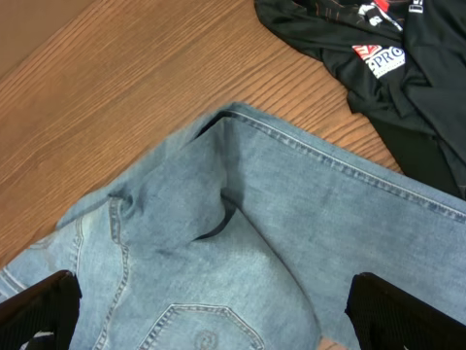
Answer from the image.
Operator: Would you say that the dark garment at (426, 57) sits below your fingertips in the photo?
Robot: No.
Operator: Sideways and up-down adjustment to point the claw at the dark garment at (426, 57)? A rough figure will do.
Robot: Move 22 cm to the right and 5 cm up to align with the dark garment at (426, 57).
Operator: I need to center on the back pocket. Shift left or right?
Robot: left
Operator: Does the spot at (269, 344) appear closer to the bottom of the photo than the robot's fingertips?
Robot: Yes.
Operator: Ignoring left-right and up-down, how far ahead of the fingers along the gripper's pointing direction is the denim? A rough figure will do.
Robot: It's 23 cm.
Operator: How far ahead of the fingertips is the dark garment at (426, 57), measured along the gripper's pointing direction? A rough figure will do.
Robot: 28 cm or so.
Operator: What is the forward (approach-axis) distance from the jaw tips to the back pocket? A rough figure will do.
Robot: Around 19 cm forward.
